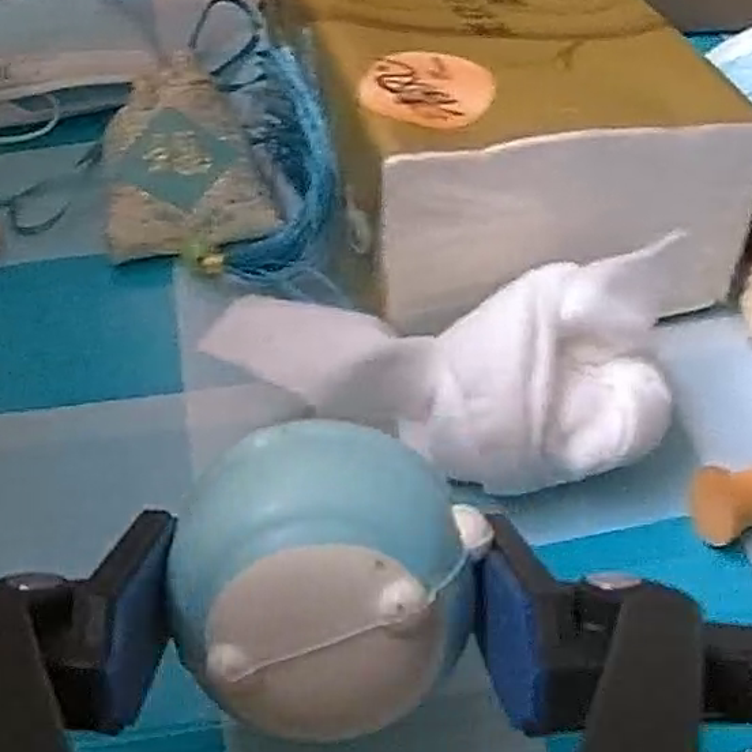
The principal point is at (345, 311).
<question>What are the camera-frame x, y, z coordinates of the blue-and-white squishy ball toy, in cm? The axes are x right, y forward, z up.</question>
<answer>(-0.1, 12.4, -3.6)</answer>
